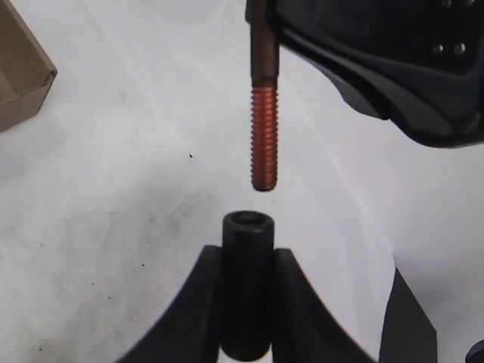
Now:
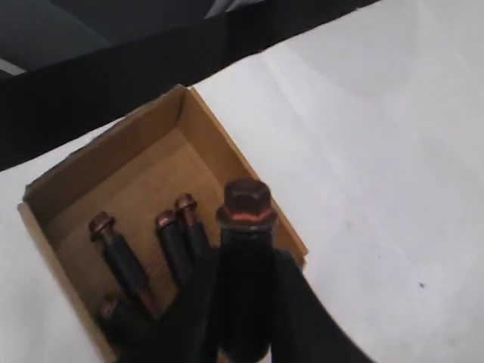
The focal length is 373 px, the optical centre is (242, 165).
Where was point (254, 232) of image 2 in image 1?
moved
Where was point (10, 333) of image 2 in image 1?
out of view
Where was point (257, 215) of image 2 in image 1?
moved
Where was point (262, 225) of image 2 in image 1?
moved
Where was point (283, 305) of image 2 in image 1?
on the gripper
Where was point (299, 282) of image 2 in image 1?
on the gripper
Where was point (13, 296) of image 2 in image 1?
out of view
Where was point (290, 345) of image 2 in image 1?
on the gripper
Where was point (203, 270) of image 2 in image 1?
on the gripper
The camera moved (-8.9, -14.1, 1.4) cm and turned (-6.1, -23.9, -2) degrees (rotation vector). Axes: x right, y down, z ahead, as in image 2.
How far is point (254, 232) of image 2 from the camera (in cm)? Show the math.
Match in image 1: it moved, so can't triangulate
Estimated depth ~ 10.4 cm
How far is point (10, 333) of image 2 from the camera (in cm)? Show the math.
Match in image 1: out of view, so can't triangulate
Estimated depth ~ 23.5 cm
